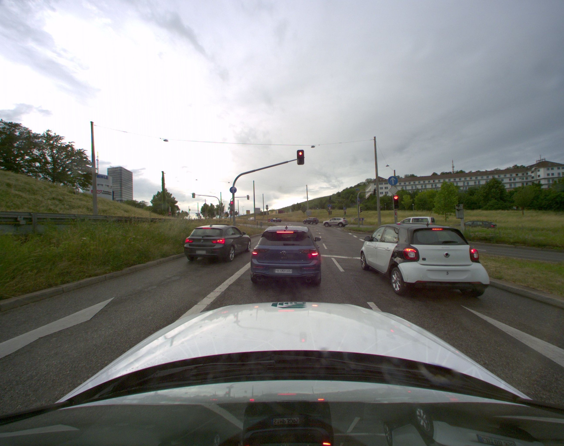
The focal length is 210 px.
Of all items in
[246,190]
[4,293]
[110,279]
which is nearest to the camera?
[4,293]

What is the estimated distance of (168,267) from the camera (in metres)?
7.27

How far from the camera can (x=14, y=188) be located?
22126 millimetres

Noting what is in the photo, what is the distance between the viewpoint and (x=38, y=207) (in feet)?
66.1

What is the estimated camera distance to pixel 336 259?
8.79 m

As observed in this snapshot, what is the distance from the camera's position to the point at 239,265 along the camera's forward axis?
764 centimetres

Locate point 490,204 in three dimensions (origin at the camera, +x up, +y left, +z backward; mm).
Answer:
(5549, -66753, -69029)

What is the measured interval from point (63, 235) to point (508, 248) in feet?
71.0

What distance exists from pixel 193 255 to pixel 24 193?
29.0 m

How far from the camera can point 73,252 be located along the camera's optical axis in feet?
18.7

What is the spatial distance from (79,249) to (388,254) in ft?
26.5

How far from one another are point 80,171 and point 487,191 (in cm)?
10897

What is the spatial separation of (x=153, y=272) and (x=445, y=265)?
7.67 m

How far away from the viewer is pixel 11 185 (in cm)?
2278

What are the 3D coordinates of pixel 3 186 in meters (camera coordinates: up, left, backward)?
(3.58, 29.31, -21.92)

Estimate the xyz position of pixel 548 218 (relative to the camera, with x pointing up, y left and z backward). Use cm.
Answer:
(51, -4382, -3519)

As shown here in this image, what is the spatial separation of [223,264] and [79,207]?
29.9 m

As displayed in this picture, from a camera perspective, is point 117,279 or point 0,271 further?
point 117,279

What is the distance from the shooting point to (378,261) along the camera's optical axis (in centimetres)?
561

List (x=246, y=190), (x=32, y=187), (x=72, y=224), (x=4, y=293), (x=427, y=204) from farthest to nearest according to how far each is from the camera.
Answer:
(x=427, y=204)
(x=32, y=187)
(x=246, y=190)
(x=72, y=224)
(x=4, y=293)

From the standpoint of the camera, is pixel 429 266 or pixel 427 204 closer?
pixel 429 266

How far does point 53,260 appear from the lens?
5129mm
